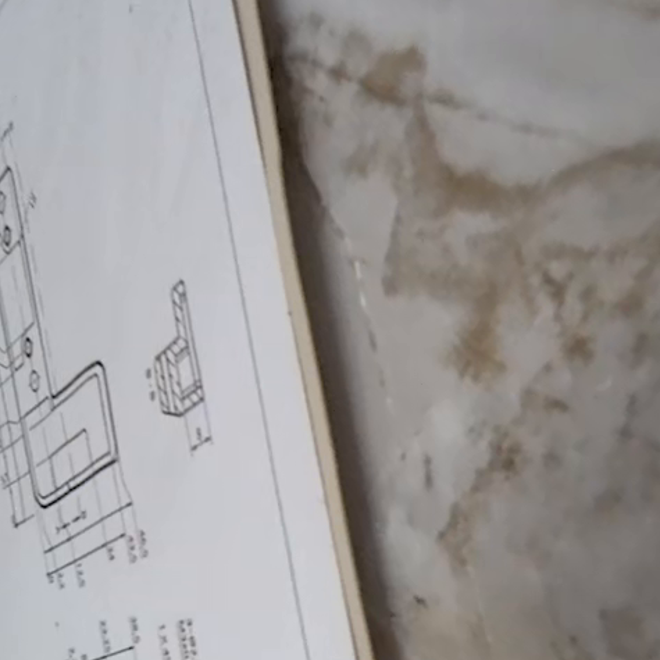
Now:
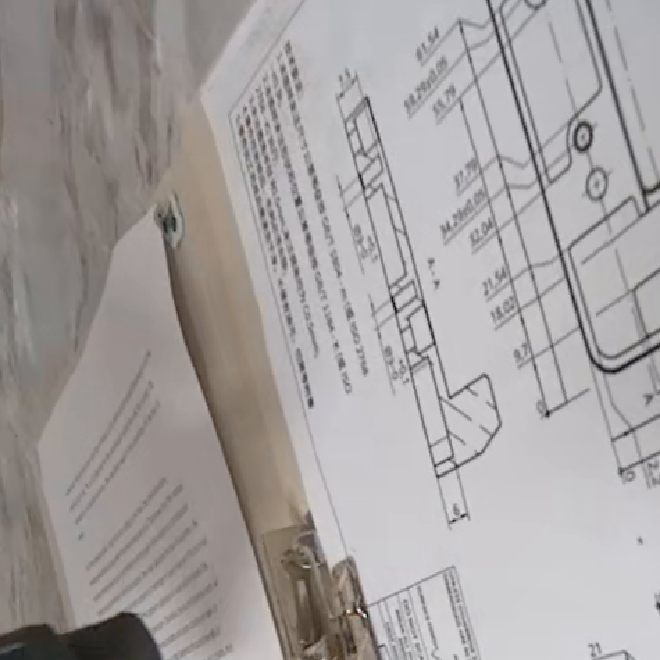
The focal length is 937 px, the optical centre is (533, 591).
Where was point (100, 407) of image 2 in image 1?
out of view
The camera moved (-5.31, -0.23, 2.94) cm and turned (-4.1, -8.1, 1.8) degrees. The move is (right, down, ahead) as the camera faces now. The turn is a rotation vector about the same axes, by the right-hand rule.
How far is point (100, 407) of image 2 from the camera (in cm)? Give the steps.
Match in image 1: out of view, so can't triangulate
Depth ≈ 34.8 cm
